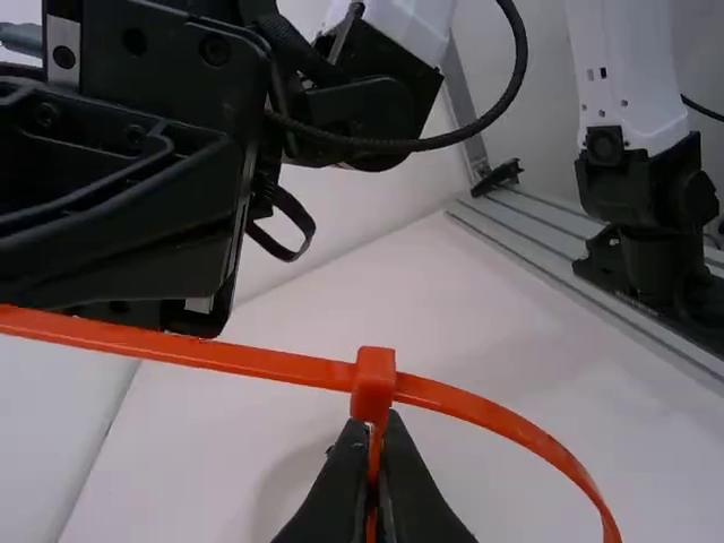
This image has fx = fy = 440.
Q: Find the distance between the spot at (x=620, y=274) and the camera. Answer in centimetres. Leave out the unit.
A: 45.2
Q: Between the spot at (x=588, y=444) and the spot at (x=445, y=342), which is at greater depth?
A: spot at (x=445, y=342)
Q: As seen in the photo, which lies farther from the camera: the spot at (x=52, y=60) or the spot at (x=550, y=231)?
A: spot at (x=550, y=231)
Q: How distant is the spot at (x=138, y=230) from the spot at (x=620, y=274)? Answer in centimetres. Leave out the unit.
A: 47.2
